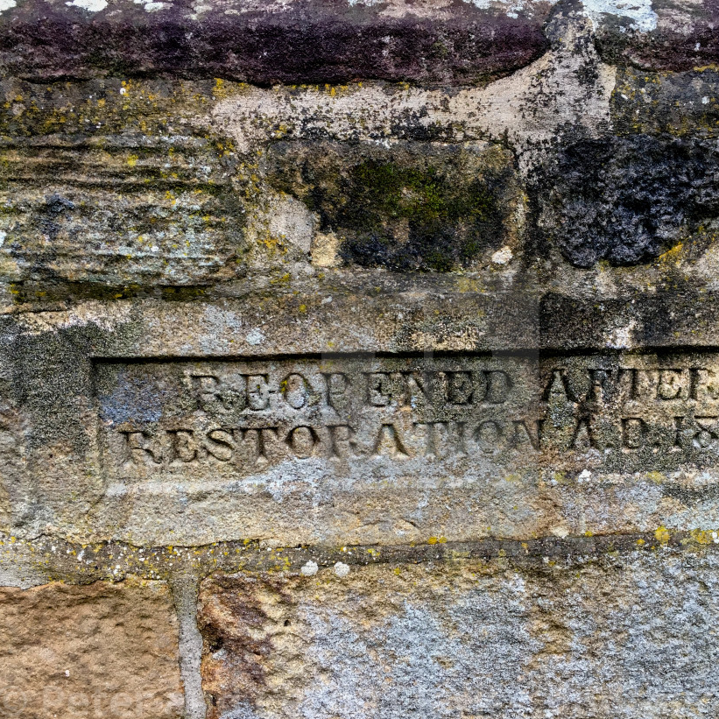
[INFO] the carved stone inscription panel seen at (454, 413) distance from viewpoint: 79.1 cm
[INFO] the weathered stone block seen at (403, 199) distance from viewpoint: 72.3 cm
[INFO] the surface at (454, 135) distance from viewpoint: 71.3 cm
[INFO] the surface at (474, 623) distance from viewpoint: 83.6 cm
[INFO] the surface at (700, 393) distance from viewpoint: 80.6 cm
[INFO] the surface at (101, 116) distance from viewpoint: 68.2 cm
